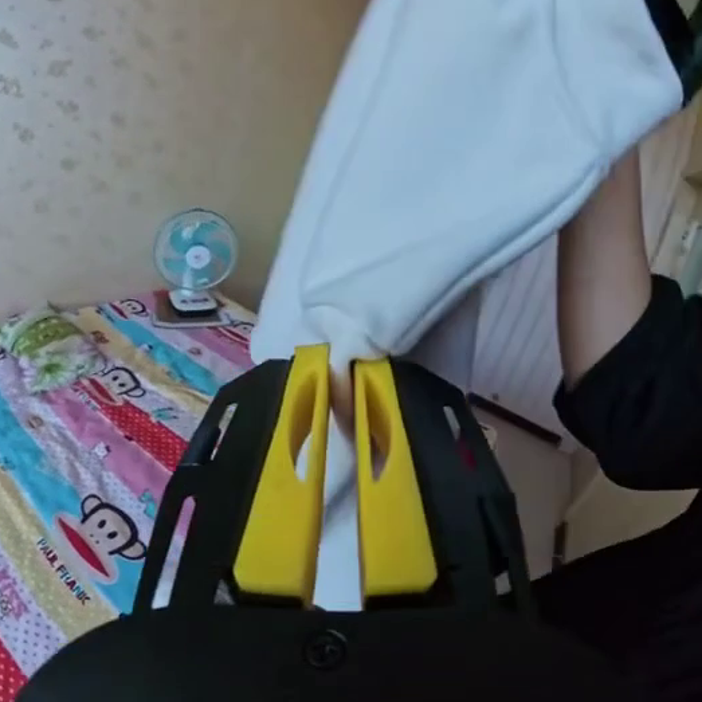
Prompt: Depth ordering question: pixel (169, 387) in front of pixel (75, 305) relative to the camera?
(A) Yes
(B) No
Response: (A) Yes

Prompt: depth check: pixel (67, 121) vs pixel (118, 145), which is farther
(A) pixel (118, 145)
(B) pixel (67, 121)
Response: (A) pixel (118, 145)

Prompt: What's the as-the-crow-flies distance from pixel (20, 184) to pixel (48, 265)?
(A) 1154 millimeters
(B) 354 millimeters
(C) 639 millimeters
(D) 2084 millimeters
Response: (B) 354 millimeters

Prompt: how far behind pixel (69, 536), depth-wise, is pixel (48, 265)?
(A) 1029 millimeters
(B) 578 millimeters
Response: (B) 578 millimeters

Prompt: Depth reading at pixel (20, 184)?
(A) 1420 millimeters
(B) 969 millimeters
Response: (B) 969 millimeters

